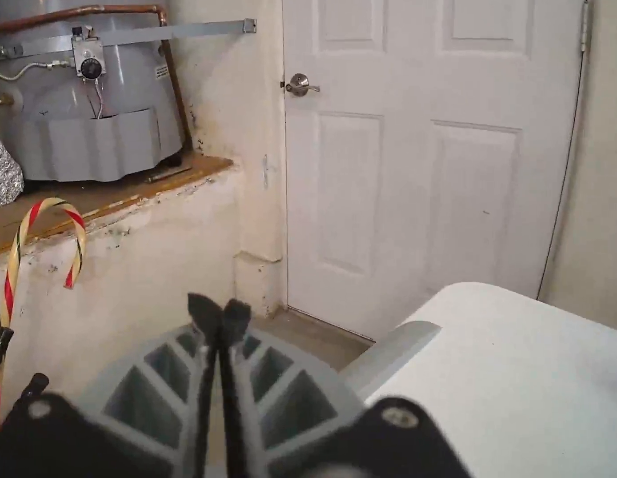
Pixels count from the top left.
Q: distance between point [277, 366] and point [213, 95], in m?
About 1.515 m.

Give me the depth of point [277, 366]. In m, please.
About 0.097 m.

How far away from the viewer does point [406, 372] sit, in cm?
About 36.5 cm.

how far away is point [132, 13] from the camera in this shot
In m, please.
About 1.104 m.

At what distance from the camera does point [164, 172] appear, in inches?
About 54.3 in.

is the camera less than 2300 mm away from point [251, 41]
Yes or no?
Yes.

